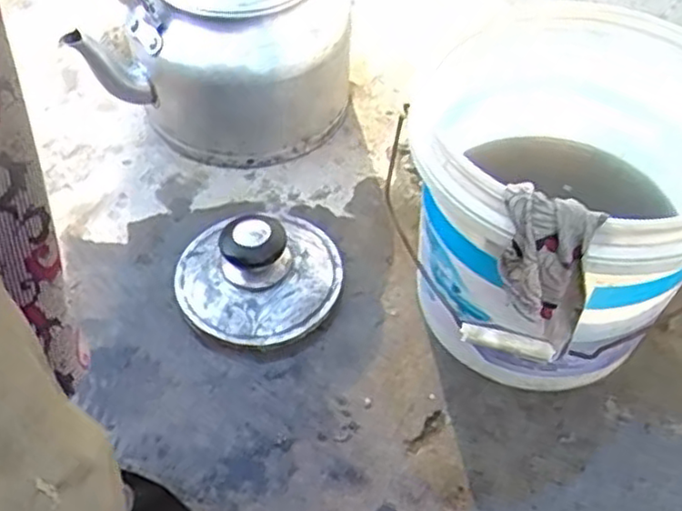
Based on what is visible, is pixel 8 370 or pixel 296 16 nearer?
pixel 8 370

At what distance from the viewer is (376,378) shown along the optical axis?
21.82 inches

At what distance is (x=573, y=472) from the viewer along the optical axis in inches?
19.86

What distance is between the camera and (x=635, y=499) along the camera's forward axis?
49.3cm

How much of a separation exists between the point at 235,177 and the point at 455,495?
1.156ft

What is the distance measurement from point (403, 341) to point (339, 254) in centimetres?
9.3

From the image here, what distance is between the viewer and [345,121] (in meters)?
0.723

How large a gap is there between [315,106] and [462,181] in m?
0.289

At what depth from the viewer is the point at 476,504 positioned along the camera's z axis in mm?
492

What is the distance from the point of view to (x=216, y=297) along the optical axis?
571 mm

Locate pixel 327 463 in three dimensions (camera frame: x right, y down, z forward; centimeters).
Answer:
(-0.9, 14.6, 50.8)

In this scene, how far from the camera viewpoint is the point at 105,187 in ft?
2.238

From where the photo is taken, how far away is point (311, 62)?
2.057ft

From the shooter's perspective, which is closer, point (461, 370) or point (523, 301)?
point (523, 301)

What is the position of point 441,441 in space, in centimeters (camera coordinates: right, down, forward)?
(7.2, 13.4, 52.0)

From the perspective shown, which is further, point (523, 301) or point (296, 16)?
point (296, 16)

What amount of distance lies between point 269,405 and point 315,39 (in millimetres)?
309

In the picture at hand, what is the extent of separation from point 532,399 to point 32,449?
0.385 meters

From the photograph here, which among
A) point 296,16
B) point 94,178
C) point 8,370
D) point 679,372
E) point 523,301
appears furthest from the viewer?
point 94,178

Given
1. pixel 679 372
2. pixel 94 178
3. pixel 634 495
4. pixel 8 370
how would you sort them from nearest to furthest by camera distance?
1. pixel 8 370
2. pixel 634 495
3. pixel 679 372
4. pixel 94 178

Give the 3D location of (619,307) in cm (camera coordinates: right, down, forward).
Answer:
(17.5, 3.3, 45.2)

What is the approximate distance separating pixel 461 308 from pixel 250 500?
196 millimetres

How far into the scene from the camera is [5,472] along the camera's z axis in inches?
9.37
